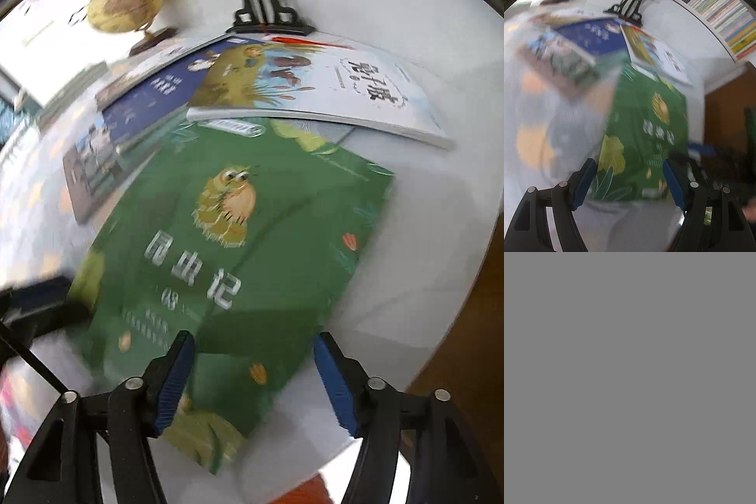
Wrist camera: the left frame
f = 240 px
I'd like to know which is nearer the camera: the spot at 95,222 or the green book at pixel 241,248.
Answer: The green book at pixel 241,248 is nearer the lens.
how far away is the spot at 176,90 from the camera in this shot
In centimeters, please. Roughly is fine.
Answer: 19cm, roughly.
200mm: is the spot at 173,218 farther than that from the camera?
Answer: No.
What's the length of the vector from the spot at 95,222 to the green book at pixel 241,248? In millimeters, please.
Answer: Somewhere around 130mm.
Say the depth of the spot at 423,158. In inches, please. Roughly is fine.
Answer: The depth is 5in.
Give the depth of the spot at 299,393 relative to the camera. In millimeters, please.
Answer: Close to 103mm.
